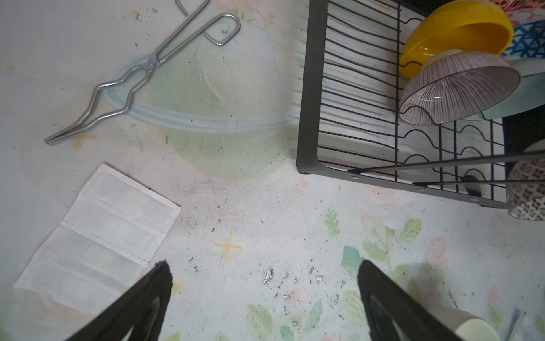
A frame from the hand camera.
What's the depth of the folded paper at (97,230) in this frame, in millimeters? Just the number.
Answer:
187
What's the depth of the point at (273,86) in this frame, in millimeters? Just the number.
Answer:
256
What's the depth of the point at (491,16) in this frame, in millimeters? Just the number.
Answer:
217
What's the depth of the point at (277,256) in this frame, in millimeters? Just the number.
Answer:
236
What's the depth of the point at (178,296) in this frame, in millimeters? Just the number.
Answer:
202
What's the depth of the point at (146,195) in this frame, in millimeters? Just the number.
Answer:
202
